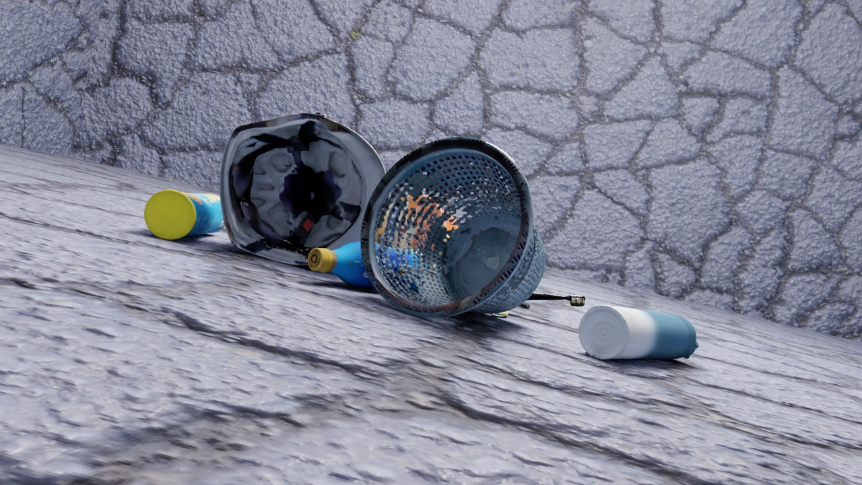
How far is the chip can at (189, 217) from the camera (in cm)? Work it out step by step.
Edges: (144, 218), (221, 207)
True size parallel to the image plane ≈ 12.3 cm
Size in pixels = √((221 - 144)² + (218 - 207)²) = 78 px
Focal length ≈ 620 px
Depth = focal length · true size / size in pixels = 620 · 12.3 / 78 = 97.8 cm
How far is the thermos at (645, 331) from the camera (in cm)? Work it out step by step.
Edges: (578, 331), (695, 331)
True size parallel to the image plane ≈ 15.1 cm
Size in pixels = 695 - 578 = 117 px
Depth = focal length · true size / size in pixels = 620 · 15.1 / 117 = 80.0 cm
